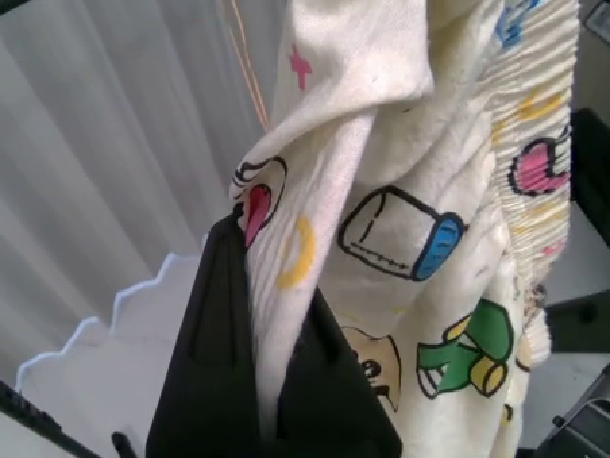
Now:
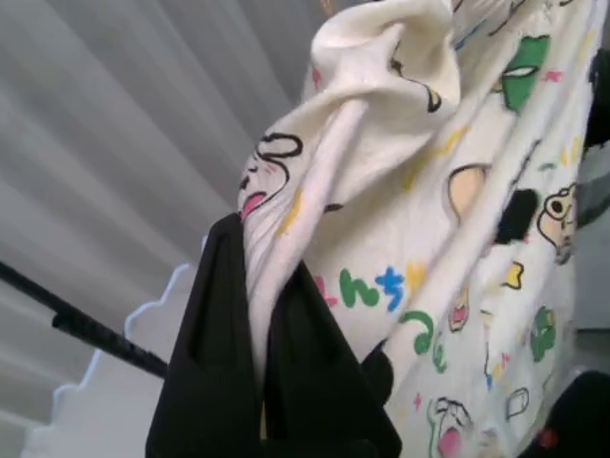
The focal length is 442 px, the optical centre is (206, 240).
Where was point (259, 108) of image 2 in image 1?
[191, 181]
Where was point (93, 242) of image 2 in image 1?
[1, 283]
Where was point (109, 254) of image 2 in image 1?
[16, 298]
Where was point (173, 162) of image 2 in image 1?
[99, 217]
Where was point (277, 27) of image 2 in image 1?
[218, 113]
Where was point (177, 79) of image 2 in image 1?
[118, 140]
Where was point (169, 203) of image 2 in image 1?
[88, 255]
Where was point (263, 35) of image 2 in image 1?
[205, 117]
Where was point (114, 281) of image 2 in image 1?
[14, 326]
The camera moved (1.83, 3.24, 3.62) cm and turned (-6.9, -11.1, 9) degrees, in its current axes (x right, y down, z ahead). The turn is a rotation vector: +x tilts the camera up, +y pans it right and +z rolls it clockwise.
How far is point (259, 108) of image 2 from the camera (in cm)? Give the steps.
Match in image 1: (191, 181)
Lens distortion: small
Corrected for the turn = (191, 181) rotated by (6.9, 11.1, -9) degrees = (264, 121)
Shift in y = 121 - 108 = 13 px
Pixels from centre = 121 - 240 = -119 px
Depth = (focal length * move down - pixels from centre * move ahead) / shift = (442 * 3.24 - (-119) * 3.62) / 13 = (1432.08 - (-430.78)) / 13 = 1862.86 / 13 = 143.3 cm
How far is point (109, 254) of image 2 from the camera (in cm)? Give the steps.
Match in image 1: (16, 298)
Lens distortion: small
Corrected for the turn = (16, 298) rotated by (6.9, 11.1, -9) degrees = (118, 263)
Shift in x = 118 - 109 = 9 px, too small to triangulate
Estimated depth ~ 141.0 cm
